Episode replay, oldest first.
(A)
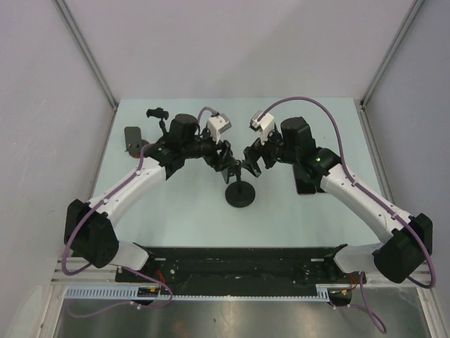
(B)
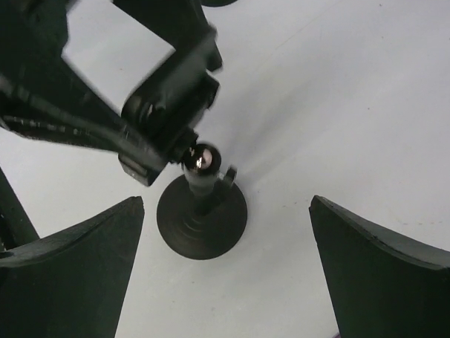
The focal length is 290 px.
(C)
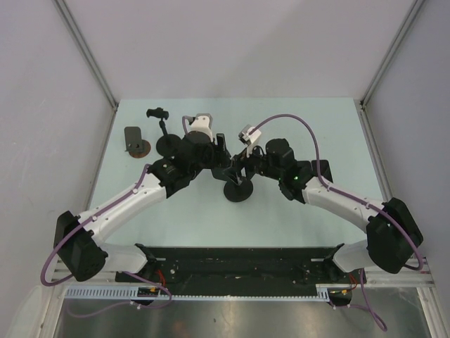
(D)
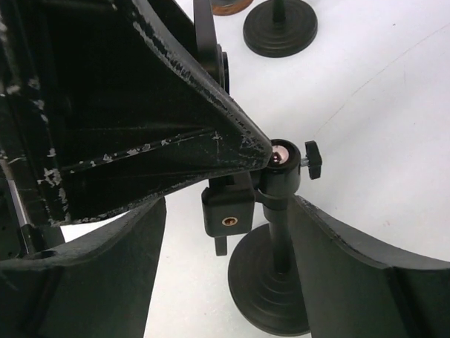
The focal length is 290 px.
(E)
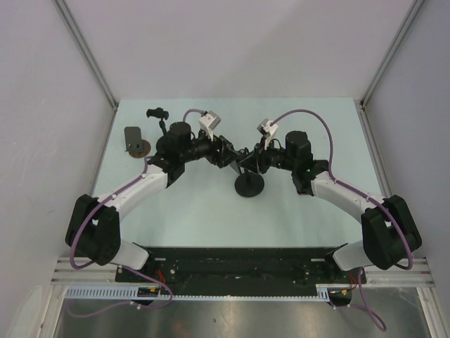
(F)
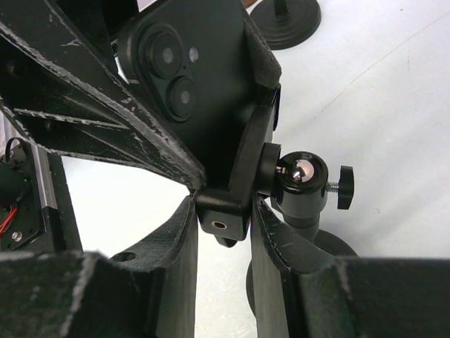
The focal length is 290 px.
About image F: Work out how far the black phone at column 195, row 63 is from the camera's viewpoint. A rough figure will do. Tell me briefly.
Approximately 12 cm.

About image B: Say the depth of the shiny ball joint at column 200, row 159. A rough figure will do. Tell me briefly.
It's 20 cm away.

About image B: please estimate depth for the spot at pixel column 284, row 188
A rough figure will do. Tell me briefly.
38 cm, roughly.

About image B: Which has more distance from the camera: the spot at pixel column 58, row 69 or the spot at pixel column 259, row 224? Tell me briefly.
The farther one is the spot at pixel column 259, row 224.

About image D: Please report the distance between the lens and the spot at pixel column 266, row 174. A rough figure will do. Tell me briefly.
Maybe 16 cm.

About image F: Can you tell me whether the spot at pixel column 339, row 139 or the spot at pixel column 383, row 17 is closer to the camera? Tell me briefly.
the spot at pixel column 339, row 139

